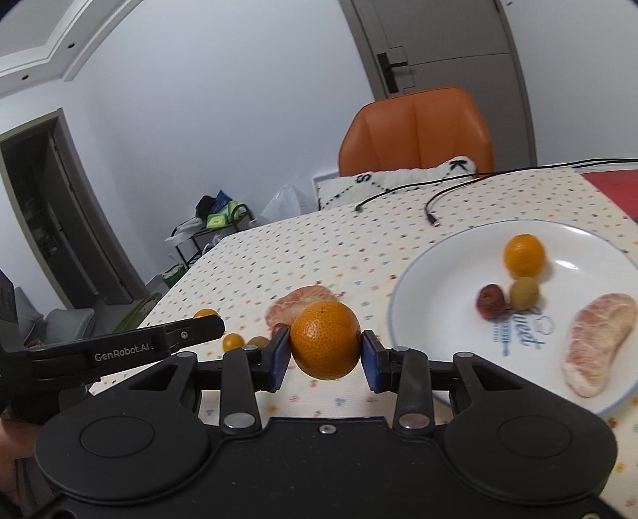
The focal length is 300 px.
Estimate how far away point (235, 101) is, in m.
1.600
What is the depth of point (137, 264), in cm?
242.6
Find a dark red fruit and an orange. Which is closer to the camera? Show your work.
Dark red fruit: at (490, 302), depth ≈ 19.8 cm
Orange: at (326, 332), depth ≈ 12.2 cm
Compare the depths: 12.2 < 19.8
Closer to the camera: orange
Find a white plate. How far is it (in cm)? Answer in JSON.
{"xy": [433, 316], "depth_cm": 22.3}
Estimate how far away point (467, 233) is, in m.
0.258
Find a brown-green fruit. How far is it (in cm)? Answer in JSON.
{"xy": [523, 292], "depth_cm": 18.8}
